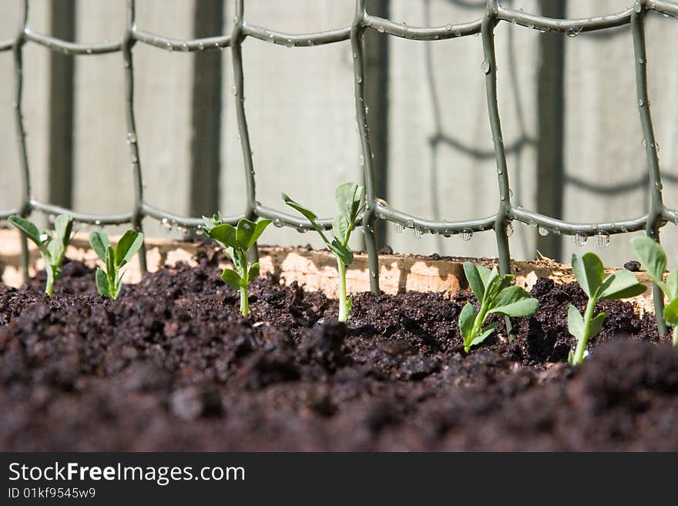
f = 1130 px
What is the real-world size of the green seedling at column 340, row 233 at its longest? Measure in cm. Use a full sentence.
Taking its longest dimension, the green seedling at column 340, row 233 measures about 5.1 cm.
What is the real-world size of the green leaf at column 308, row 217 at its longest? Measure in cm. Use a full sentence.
Taking its longest dimension, the green leaf at column 308, row 217 measures about 2.7 cm.
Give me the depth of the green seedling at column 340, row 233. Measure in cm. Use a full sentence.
From where the picture was taken, the green seedling at column 340, row 233 is about 43.8 cm away.
